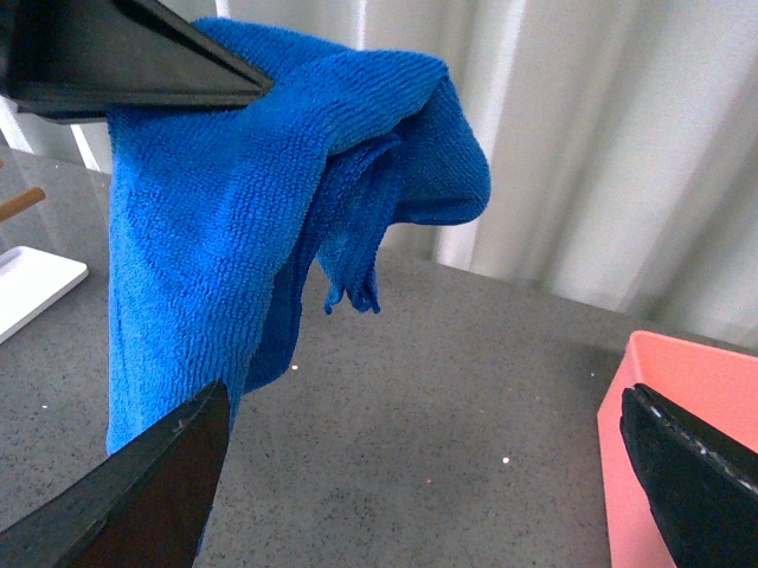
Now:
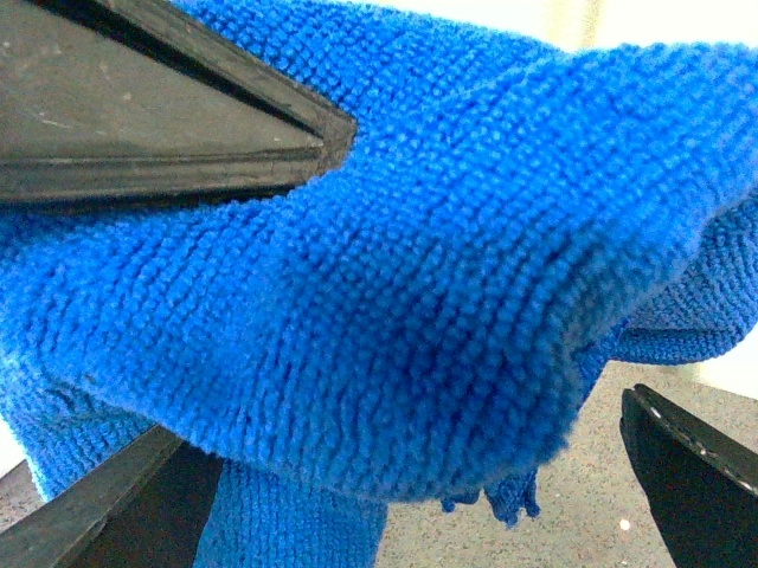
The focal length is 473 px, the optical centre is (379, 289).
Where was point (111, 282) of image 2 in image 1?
[184, 135]
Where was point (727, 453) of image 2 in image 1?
on the gripper
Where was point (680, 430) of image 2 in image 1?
on the gripper
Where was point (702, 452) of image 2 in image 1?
on the gripper
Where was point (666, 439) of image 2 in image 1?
on the gripper
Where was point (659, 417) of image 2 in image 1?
on the gripper
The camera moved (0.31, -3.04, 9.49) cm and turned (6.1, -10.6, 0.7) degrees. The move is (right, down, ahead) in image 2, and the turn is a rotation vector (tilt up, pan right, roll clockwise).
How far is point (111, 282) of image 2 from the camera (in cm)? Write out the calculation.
In image 1: (184, 135)
Lens distortion: small
Without the rotation = (184, 135) rotated by (-6.1, 10.6, -0.7) degrees = (283, 198)
Parallax in x = 283 - 111 = 172 px
Pixels from centre = 283 - 379 = -96 px
Depth = (focal length * move right - pixels from centre * move ahead) / parallax = (473 * 0.31 - (-96) * 9.49) / 172 = (146.63 - (-911.04)) / 172 = 1057.67 / 172 = 6.1 cm
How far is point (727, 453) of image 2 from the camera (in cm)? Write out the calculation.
In image 1: it moves with the camera, so can't triangulate
Depth by eye: about 7.5 cm
